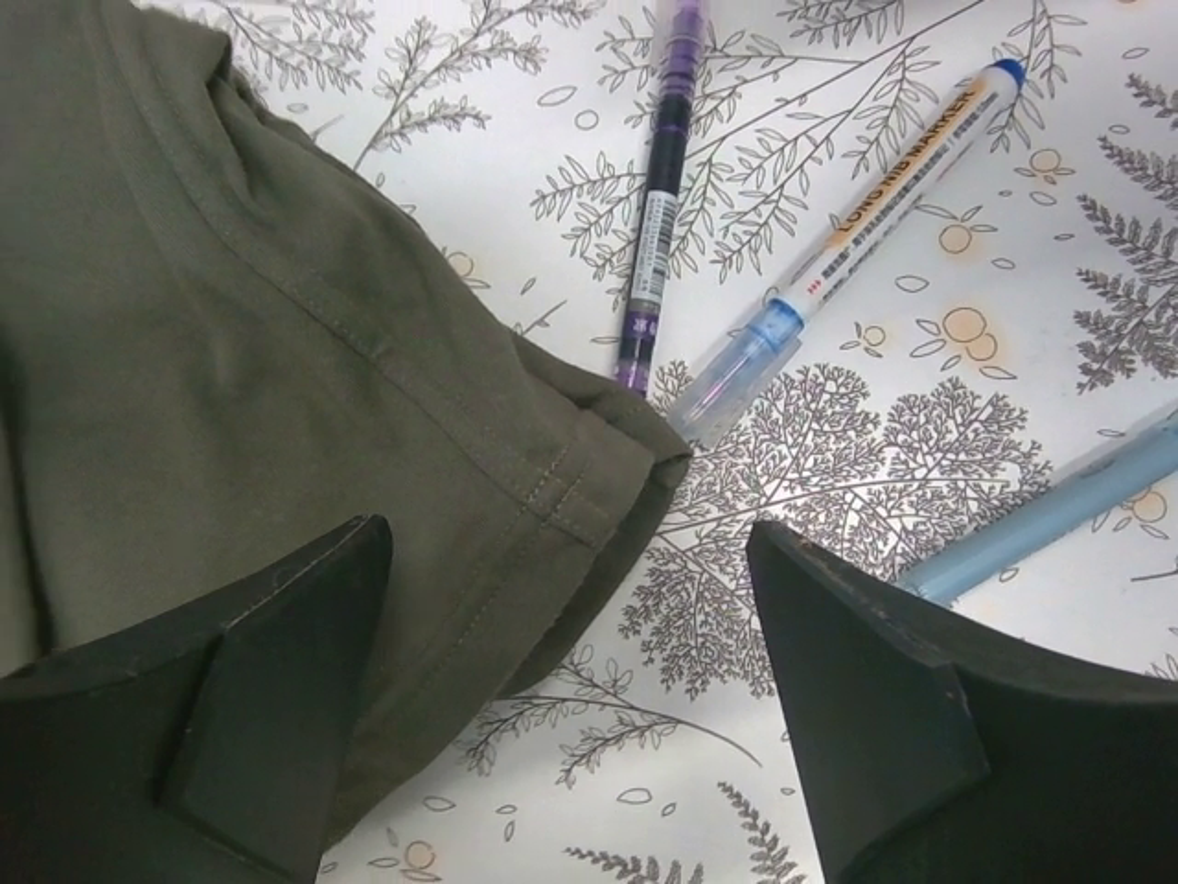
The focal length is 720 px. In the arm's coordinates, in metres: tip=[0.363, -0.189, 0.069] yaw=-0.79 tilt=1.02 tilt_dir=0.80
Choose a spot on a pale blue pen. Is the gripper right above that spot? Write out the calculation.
Pale blue pen: at (1147, 459)
Spot straight below the gripper: (568, 536)
Gap right in the picture ≈ 0.145 m
Gap up in the picture ≈ 0.021 m
Picture right, in the arm's axes = (cos(yaw), sin(yaw)) = (cos(-0.79), sin(-0.79)) = (0.704, -0.710)
Picture up, in the arm's axes = (-sin(yaw), cos(yaw)) = (0.710, 0.704)
Move = gap right × picture right + gap up × picture up = 0.145 × (0.704, -0.710) + 0.021 × (0.710, 0.704) = (0.117, -0.088) m
Goal = tip + move = (0.363, -0.189) + (0.117, -0.088) = (0.480, -0.277) m
Distance to move = √(0.117² + (-0.088)²) = 0.146 m
Lined up (within 0.02 m)? 0.146 ≥ 0.02, so no
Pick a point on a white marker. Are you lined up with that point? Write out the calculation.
White marker: at (739, 376)
Spot straight below the gripper: (568, 536)
Gap right in the picture ≈ 0.042 m
Gap up in the picture ≈ 0.043 m
Picture right, in the arm's axes = (cos(yaw), sin(yaw)) = (cos(-0.79), sin(-0.79)) = (0.704, -0.710)
Picture up, in the arm's axes = (-sin(yaw), cos(yaw)) = (0.710, 0.704)
Move = gap right × picture right + gap up × picture up = 0.042 × (0.704, -0.710) + 0.043 × (0.710, 0.704) = (0.060, 0.000) m
Goal = tip + move = (0.363, -0.189) + (0.060, 0.000) = (0.423, -0.189) m
Distance to move = √(0.060² + 0.000²) = 0.060 m
Lined up (within 0.02 m)? 0.060 ≥ 0.02, so no
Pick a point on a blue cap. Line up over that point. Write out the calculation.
Blue cap: at (1007, 65)
Spot straight below the gripper: (568, 536)
Gap right in the picture ≈ 0.115 m
Gap up in the picture ≈ 0.126 m
Picture right, in the arm's axes = (cos(yaw), sin(yaw)) = (cos(-0.79), sin(-0.79)) = (0.704, -0.710)
Picture up, in the arm's axes = (-sin(yaw), cos(yaw)) = (0.710, 0.704)
Move = gap right × picture right + gap up × picture up = 0.115 × (0.704, -0.710) + 0.126 × (0.710, 0.704) = (0.170, 0.007) m
Goal = tip + move = (0.363, -0.189) + (0.170, 0.007) = (0.533, -0.182) m
Distance to move = √(0.170² + 0.007²) = 0.170 m
Lined up before the move (within 0.02 m)? 0.170 ≥ 0.02, so no
